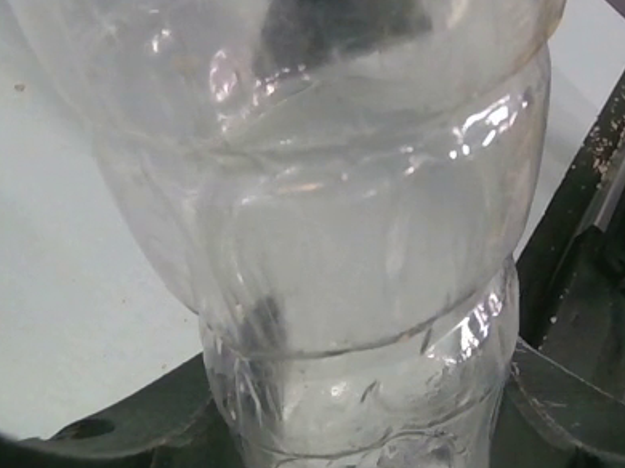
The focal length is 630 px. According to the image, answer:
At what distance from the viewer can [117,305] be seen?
0.893ft

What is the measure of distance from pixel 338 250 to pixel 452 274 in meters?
0.017

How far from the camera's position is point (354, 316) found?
0.080 meters

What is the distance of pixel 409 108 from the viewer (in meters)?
0.070

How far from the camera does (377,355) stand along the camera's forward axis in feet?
0.275

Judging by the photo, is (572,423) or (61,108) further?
(61,108)

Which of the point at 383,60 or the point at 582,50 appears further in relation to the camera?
the point at 582,50

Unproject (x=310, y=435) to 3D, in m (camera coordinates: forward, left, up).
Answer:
(0.088, 0.000, -0.028)

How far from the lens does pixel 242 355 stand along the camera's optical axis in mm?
86

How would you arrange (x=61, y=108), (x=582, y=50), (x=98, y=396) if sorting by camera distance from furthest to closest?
(x=582, y=50), (x=61, y=108), (x=98, y=396)

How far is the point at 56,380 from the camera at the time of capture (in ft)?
0.818

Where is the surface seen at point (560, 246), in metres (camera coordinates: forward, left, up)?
(0.413, -0.169, -0.008)

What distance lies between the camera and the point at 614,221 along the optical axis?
1.399 ft

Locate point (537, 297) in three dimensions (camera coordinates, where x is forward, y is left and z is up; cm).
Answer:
(38.0, -14.1, -4.0)

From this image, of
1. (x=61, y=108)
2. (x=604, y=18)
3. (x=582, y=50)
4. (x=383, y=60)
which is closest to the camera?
(x=383, y=60)

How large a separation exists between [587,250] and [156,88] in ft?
1.283

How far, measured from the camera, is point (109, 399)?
0.253 meters

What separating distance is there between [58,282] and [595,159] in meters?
0.403

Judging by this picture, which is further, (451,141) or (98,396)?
(98,396)

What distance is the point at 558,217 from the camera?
0.424m

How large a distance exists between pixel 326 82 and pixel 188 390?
0.051 m
